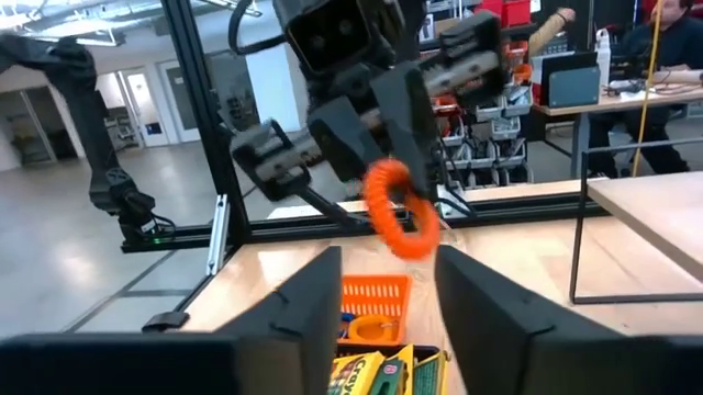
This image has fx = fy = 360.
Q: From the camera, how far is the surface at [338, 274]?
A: 8.8 centimeters.
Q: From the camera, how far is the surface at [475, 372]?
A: 7.9 centimeters.
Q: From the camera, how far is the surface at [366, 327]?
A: 41.5 centimeters.
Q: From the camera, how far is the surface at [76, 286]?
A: 248.8 centimeters.
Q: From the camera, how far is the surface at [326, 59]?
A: 22.5 centimeters.
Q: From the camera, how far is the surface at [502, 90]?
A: 23.6 centimeters.
